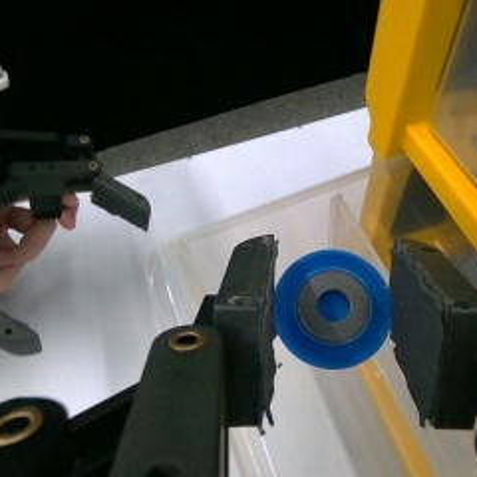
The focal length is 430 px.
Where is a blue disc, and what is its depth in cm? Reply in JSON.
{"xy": [332, 293], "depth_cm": 8.7}
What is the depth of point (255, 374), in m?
0.073
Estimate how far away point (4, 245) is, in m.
0.297
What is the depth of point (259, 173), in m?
0.436
